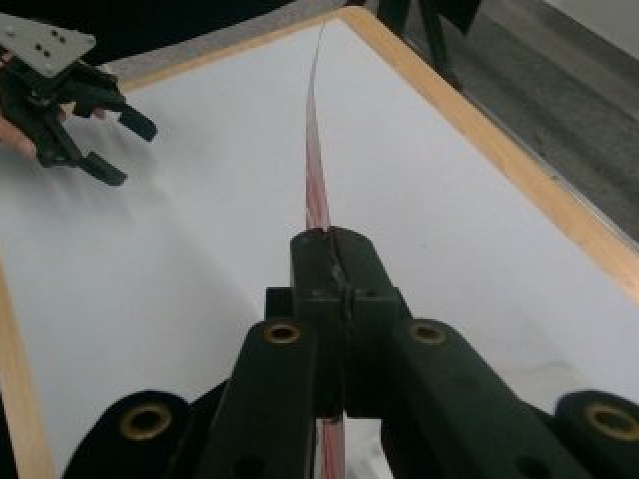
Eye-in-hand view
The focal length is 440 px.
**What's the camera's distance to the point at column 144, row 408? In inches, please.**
Depth: 2.2 in.

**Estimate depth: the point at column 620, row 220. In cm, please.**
The point at column 620, row 220 sits about 124.1 cm away.

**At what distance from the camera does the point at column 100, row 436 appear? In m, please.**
Its depth is about 0.052 m.

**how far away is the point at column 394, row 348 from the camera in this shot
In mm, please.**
I'd say 71 mm.

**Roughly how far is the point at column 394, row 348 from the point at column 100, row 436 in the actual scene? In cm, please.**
About 4.4 cm apart.

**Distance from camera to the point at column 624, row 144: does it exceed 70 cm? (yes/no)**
yes

